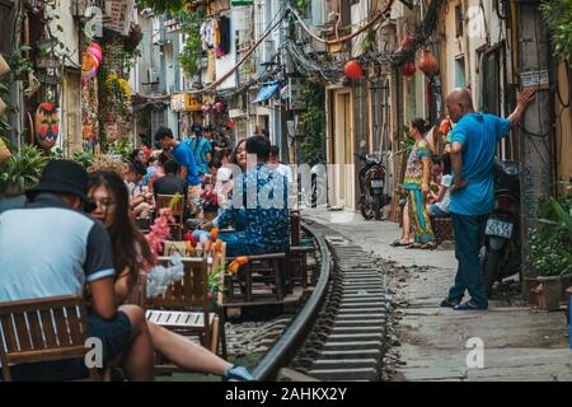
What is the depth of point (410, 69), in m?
28.938
